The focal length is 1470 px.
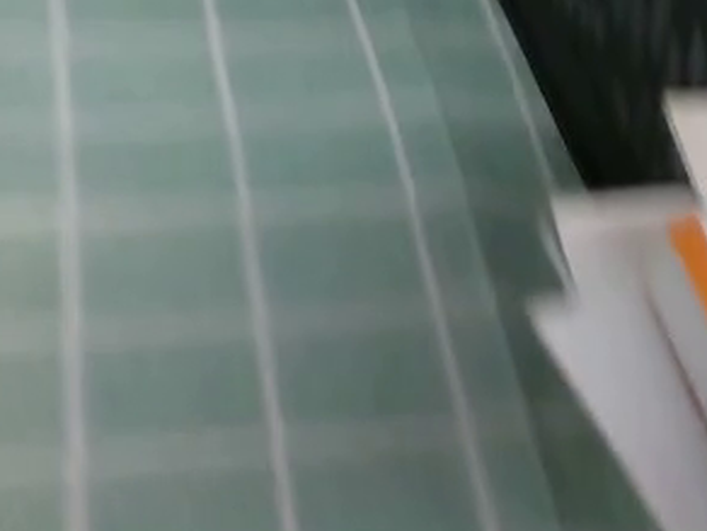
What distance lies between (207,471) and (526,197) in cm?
13.9

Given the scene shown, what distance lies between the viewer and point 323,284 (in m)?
0.42

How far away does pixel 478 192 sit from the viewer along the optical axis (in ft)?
1.47

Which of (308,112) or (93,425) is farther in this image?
(308,112)

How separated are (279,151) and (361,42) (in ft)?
0.21

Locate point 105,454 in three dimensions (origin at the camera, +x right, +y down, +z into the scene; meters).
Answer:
(-0.060, 0.046, 0.372)

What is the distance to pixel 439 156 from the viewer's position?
45.7 centimetres

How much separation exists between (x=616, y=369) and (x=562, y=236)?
0.113 feet

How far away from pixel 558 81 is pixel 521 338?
0.10 m

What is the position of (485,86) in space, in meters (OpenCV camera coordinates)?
(0.044, -0.060, 0.486)

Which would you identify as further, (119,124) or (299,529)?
(119,124)

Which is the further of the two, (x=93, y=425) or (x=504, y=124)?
(x=504, y=124)

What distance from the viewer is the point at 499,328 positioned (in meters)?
0.41

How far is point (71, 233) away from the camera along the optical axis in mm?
419

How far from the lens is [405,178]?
0.45 metres

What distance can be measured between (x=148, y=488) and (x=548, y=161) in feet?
0.56

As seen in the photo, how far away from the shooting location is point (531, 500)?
37.7cm

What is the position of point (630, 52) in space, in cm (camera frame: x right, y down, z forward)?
(8.0, -6.2, 42.0)

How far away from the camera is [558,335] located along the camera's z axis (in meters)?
0.28

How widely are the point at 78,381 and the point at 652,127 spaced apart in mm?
170

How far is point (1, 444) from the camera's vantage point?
0.37 m
